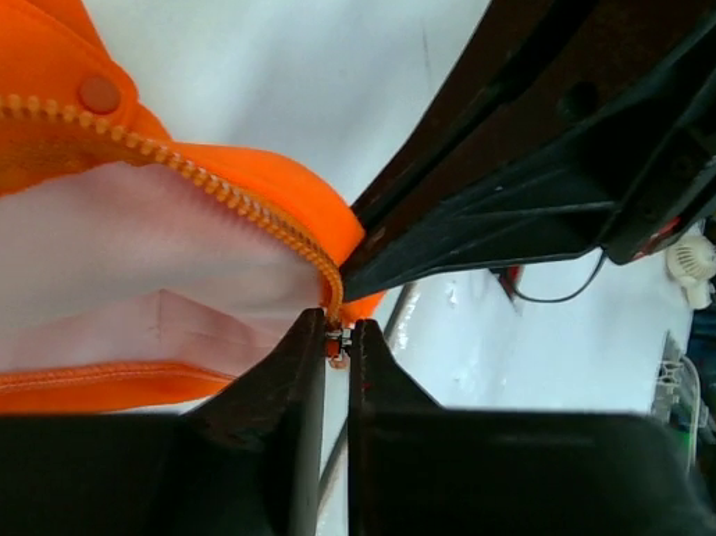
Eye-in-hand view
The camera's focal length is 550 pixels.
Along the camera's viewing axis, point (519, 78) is 5.0 in out.
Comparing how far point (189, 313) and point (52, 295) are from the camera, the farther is point (189, 313).
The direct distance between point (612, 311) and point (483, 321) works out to 10.9 in.
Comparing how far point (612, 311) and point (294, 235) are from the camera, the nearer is point (294, 235).
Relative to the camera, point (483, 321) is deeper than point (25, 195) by 11.0 in.
